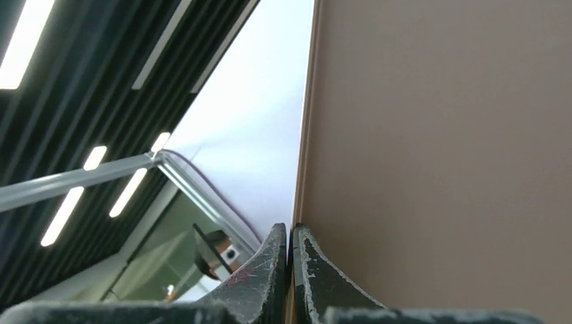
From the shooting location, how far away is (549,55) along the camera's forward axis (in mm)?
162

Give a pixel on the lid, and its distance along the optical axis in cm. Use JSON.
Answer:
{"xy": [498, 140], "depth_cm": 15.7}

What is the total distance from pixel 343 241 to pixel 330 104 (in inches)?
2.25

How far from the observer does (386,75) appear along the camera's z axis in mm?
159

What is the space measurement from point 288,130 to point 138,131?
2425mm

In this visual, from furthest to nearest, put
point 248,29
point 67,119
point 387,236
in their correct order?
point 67,119 > point 248,29 > point 387,236

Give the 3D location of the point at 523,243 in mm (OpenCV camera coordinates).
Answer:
(101, 35, 152)

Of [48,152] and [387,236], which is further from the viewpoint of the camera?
[48,152]

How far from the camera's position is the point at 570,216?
153 mm

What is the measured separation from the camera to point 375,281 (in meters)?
0.15

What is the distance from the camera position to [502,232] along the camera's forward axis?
0.502ft

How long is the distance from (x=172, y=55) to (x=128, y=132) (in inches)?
28.21

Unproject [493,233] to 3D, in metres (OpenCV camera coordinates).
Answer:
(0.088, 0.030, 0.153)

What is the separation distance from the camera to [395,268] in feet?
0.50

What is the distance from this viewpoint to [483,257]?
152 millimetres

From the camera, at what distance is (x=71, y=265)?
3.81 meters

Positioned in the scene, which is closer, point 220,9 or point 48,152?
point 48,152

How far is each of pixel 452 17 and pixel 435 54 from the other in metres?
0.02
